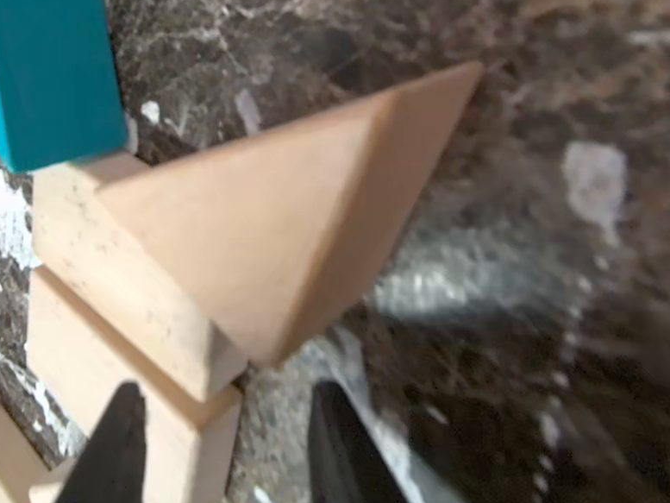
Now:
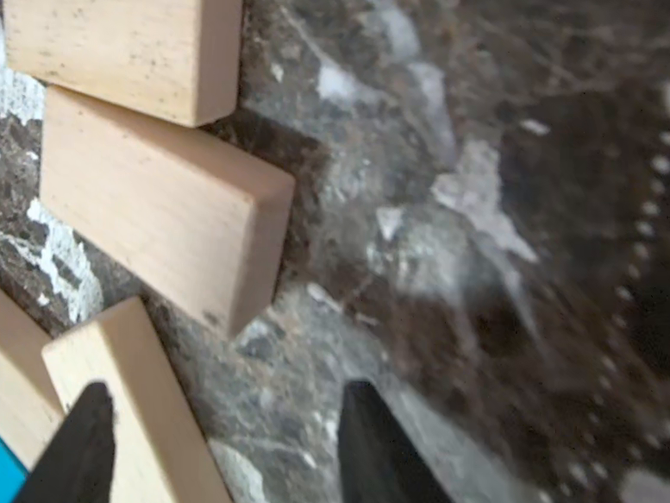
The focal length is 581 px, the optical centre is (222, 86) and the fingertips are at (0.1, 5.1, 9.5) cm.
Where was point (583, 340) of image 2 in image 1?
out of view
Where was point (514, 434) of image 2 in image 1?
out of view
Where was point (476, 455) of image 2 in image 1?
out of view
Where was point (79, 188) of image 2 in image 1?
[58, 365]
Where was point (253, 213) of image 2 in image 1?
[196, 440]
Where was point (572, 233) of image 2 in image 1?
out of view
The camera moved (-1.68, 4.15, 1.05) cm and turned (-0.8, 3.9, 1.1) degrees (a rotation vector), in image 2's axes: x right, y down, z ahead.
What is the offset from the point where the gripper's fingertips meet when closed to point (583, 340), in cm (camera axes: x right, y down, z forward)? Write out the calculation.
Same point in image 1: out of view, so can't triangulate
Depth by eye ≈ 8.5 cm
Right of the camera ≈ 5.3 cm
Down from the camera ≈ 3.5 cm
Offset = (right, down, depth) - fingertips = (5.3, 3.5, 8.5) - (0.1, 5.1, 9.5) = (5.2, -1.6, -1.0) cm
Between the fingers? no
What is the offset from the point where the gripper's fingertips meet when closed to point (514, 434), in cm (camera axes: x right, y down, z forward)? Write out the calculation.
Same point in image 1: out of view, so can't triangulate
Depth by eye ≈ 9.4 cm
Right of the camera ≈ 4.7 cm
Down from the camera ≈ 5.2 cm
Offset = (right, down, depth) - fingertips = (4.7, 5.2, 9.4) - (0.1, 5.1, 9.5) = (4.6, 0.1, -0.1) cm
Between the fingers? maybe
